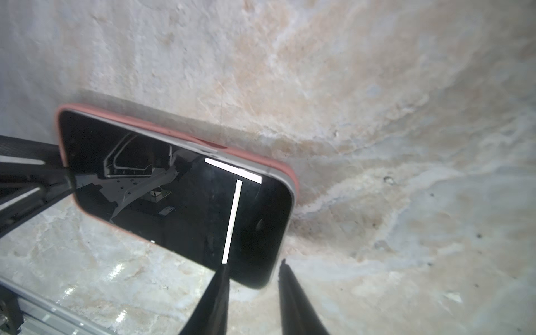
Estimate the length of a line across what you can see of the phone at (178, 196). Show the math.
True size ≈ 14.9 cm
Edge pixels: (61, 158), (285, 231)
Apparent size = √((285 - 61)² + (231 - 158)²) = 236 px
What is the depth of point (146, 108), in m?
0.110
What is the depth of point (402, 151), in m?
0.087
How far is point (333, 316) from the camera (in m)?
0.125
